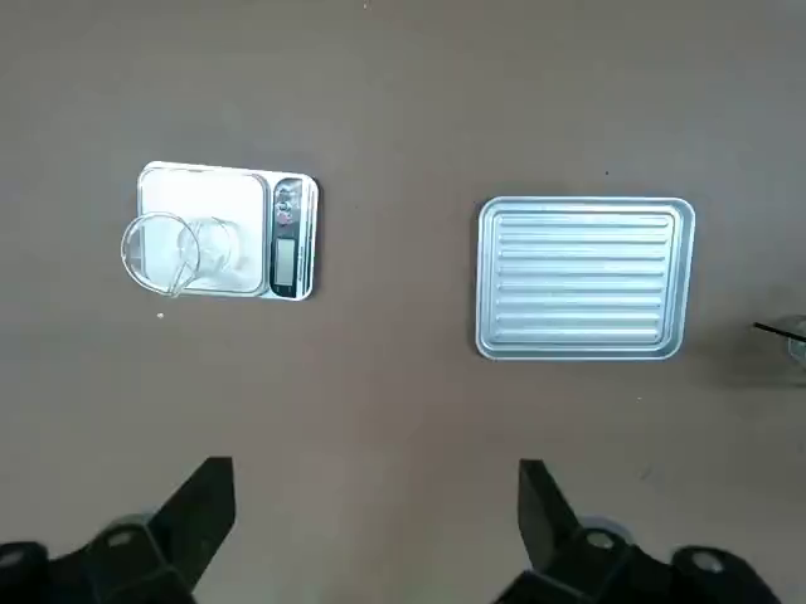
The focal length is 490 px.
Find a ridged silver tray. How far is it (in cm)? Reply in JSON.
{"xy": [583, 276], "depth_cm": 59.6}
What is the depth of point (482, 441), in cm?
63.7
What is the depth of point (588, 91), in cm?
55.9
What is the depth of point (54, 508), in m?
0.65
